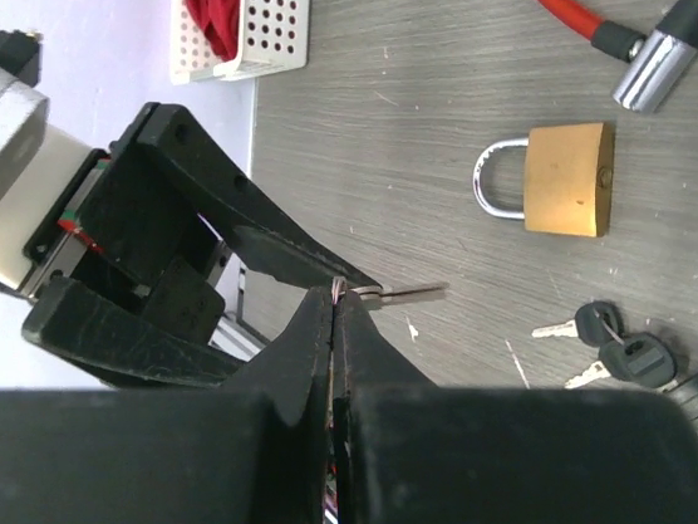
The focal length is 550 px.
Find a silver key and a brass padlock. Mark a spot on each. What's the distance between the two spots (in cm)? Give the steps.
Silver key: at (594, 373), depth ≈ 33.4 cm
Brass padlock: at (569, 148), depth ≈ 32.6 cm
Gap across the image ≈ 13.9 cm
Depth gap = 33.4 − 32.6 = 0.8 cm
Straight-line distance = √(gap across the image² + depth gap²) = √(13.9² + 0.8²) = 13.9 cm
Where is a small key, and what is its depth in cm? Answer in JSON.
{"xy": [639, 361], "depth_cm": 29.3}
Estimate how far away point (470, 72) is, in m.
0.407
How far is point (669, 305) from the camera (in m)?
0.298
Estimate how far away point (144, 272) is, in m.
0.216
